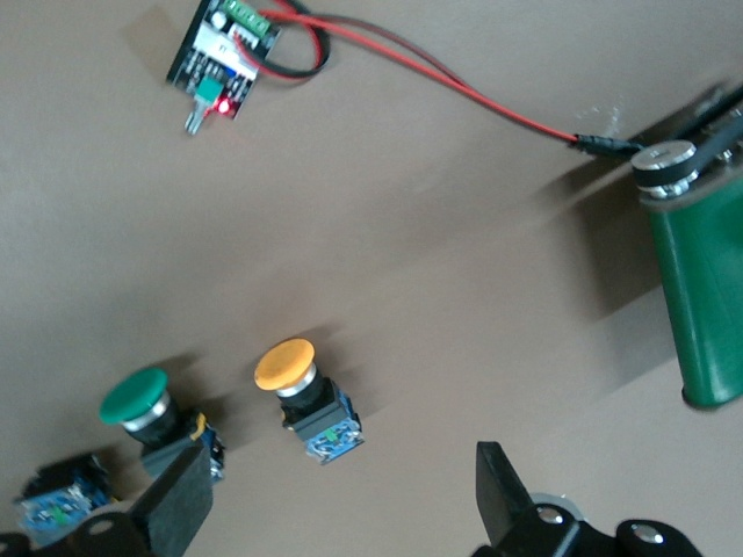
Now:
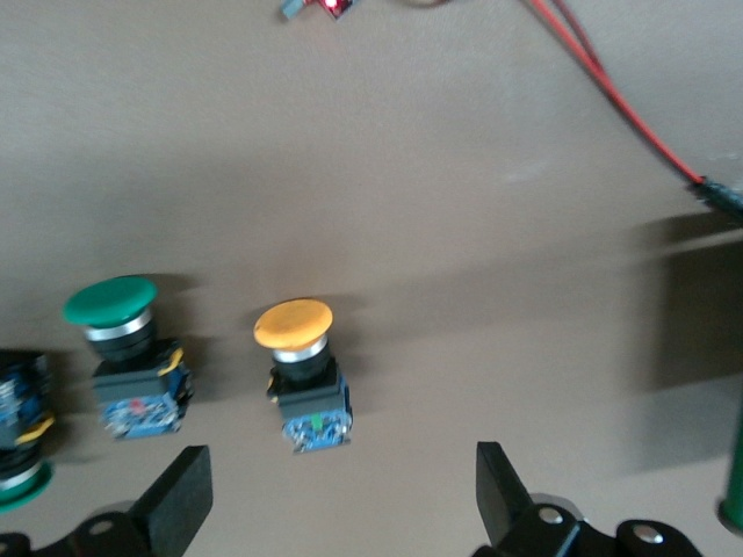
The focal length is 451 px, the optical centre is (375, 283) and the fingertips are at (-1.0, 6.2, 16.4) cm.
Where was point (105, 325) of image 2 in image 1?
[136, 416]
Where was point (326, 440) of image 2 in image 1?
[344, 446]
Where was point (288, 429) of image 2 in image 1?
[310, 448]
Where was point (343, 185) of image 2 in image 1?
[285, 241]
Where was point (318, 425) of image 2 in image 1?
[333, 436]
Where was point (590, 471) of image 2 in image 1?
[578, 398]
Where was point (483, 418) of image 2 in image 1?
[471, 384]
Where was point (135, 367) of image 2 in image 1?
[171, 440]
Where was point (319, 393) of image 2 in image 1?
[324, 412]
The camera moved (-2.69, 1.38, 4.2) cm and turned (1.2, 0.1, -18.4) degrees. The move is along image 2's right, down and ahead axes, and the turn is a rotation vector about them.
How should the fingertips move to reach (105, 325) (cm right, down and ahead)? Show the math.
In image 1: (136, 416)
Lens distortion: small
Corrected for the turn = (136, 416) rotated by (-1.2, -0.1, 18.4) degrees = (102, 343)
Shift in y = 343 - 325 = 18 px
Pixels from centre = 343 - 283 = 60 px
Depth = (focal length * move down - pixels from centre * move ahead) / shift = (451 * 1.38 - 60 * 4.2) / 18 = (622.38 - 252) / 18 = 370.38 / 18 = 20.6 cm
Right of the camera: about -12.5 cm
Down from the camera: about 1.9 cm
Offset = (right, down, depth) - fingertips = (-12.5, 1.9, 20.6) - (-1.0, 6.2, 16.4) = (-11.5, -4.3, 4.2) cm
Between the fingers? no
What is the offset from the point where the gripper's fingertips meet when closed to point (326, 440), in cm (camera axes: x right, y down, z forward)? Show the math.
In image 1: (344, 446)
Lens distortion: small
Corrected for the turn = (344, 446) rotated by (-1.2, -0.1, 18.4) degrees = (291, 438)
Shift in x = 291 - 326 = -35 px
Pixels from centre = 291 - 375 = -84 px
Depth = (focal length * move right - pixels from centre * move ahead) / shift = (451 * (-2.69) - (-84) * 4.2) / (-35) = (-1213.19 - (-352.8)) / (-35) = -860.39 / (-35) = 24.6 cm
Right of the camera = (x - centre x) * depth / focal length = (326 - 375) * 24.6 / 451 = -2.7 cm
Down from the camera = (y - centre y) * depth / focal length = (440 - 283) * 24.6 / 451 = 8.6 cm
Offset = (right, down, depth) - fingertips = (-2.7, 8.6, 24.6) - (-1.0, 6.2, 16.4) = (-1.7, 2.4, 8.2) cm
Between the fingers? no
